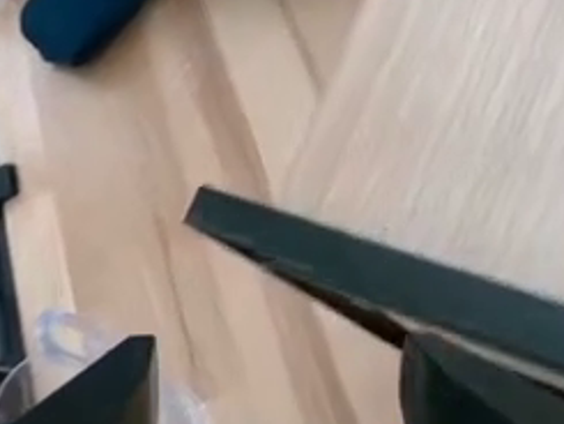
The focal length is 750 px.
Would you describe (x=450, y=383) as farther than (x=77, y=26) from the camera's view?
No

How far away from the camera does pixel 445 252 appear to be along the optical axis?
0.189 metres

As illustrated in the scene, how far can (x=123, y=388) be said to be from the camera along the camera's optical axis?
0.270 ft

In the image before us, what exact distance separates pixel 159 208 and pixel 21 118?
15.3 centimetres

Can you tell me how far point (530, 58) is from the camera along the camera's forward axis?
195mm

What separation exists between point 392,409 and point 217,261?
12.2 centimetres

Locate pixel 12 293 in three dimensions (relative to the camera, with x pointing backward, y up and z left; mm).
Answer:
(-462, -52, 173)

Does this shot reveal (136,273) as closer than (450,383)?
No

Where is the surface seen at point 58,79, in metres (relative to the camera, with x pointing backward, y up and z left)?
(-0.504, 0.091, 0.154)

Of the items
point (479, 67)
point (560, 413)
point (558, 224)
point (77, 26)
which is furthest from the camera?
point (77, 26)

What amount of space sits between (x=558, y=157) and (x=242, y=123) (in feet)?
0.829

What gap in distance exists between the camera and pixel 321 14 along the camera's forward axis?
41.8 cm

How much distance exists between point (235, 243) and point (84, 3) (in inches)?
13.60

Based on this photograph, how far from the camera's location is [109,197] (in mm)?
448

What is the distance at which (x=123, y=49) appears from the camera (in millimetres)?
484

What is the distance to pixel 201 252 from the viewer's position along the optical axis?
15.89 inches

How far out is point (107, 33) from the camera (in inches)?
18.80

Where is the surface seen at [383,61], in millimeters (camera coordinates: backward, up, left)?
(-215, 42, -28)

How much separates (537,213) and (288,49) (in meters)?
0.261

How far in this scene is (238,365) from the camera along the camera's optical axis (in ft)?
1.219

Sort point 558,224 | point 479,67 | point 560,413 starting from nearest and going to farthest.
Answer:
1. point 560,413
2. point 558,224
3. point 479,67

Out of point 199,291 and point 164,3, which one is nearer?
point 199,291
